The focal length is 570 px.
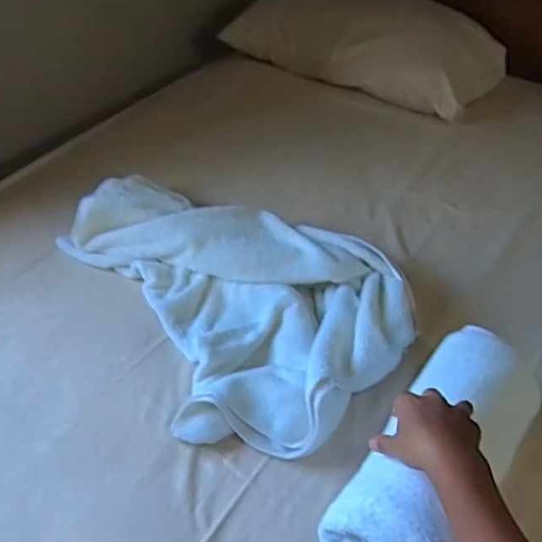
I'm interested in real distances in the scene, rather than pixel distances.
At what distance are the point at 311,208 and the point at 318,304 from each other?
0.279 metres

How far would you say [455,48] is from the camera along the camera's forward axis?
139.4 cm

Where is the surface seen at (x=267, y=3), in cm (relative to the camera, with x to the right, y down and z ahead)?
(-2.3, -63.6, 153.5)

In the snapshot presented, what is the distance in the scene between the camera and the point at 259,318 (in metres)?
0.805

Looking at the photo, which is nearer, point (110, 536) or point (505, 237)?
point (110, 536)

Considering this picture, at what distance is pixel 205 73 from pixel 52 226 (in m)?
0.737

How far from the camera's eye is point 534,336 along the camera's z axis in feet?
2.913

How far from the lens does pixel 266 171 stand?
3.842 ft

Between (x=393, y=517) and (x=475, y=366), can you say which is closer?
(x=393, y=517)

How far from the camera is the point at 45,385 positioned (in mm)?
699

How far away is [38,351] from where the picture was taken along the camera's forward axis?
738mm

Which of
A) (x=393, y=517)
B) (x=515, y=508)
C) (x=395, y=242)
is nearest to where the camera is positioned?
(x=393, y=517)

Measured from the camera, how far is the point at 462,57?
1.423 meters

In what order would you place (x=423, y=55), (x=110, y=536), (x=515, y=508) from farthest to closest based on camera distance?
1. (x=423, y=55)
2. (x=515, y=508)
3. (x=110, y=536)

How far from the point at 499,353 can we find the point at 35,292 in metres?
0.635

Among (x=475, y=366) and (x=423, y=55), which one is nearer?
(x=475, y=366)

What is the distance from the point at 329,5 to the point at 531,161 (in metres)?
0.571

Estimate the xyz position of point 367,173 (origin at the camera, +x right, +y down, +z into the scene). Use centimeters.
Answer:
(17.7, -17.5, 117.0)

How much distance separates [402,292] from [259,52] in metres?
0.938

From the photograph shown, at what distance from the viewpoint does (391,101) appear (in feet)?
4.589

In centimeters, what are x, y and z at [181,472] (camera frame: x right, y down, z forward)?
(-10.6, 23.9, 62.9)

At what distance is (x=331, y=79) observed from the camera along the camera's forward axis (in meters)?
1.473

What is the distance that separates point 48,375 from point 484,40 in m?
1.234
